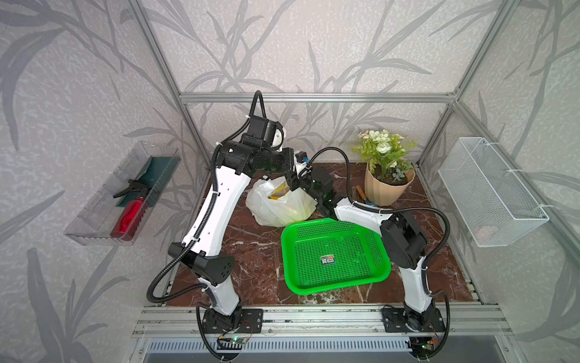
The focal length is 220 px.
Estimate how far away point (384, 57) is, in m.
0.86
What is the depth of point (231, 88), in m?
0.95
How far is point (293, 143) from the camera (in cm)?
116.8
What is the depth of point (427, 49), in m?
0.84
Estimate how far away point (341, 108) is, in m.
1.02
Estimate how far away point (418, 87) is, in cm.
95.1
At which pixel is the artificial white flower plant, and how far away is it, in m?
(384, 151), 0.857 m
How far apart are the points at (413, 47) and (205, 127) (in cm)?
96.1
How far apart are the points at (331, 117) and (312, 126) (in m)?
0.10
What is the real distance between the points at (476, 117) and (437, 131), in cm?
20.4
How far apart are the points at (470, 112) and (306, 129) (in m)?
0.70
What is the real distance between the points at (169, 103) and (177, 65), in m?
0.16
